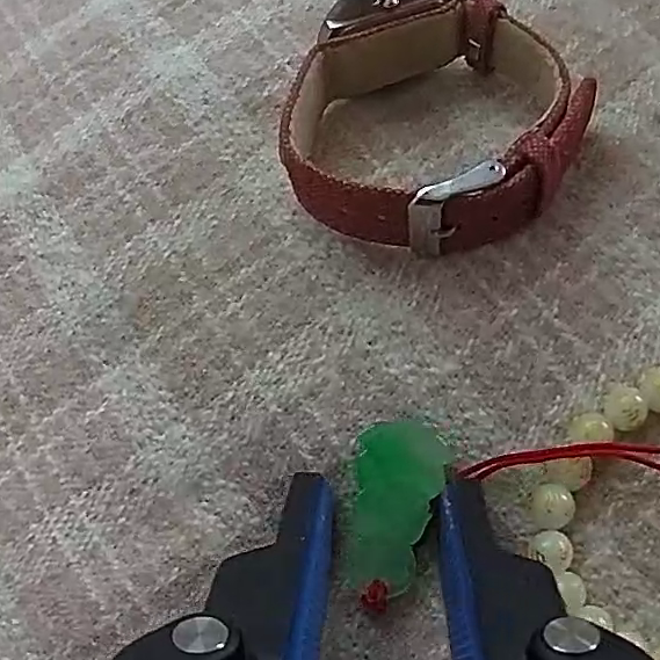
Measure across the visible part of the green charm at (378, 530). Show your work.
Actual span ≈ 3.2 cm
Edges: (358, 594), (414, 419)
Span in pixels = sqrt((414 - 358)^2 + (594 - 419)^2) = 184 px
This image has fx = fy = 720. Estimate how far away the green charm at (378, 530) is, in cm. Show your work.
Distance = focal length * actual span / span in pixels = 720 * 3.2 / 184 = 12.5 cm
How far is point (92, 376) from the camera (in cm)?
13.1
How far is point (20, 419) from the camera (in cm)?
12.8
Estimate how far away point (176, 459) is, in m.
0.124
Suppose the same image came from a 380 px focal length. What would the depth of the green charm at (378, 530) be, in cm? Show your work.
Distance = focal length * actual span / span in pixels = 380 * 3.2 / 184 = 6.6 cm
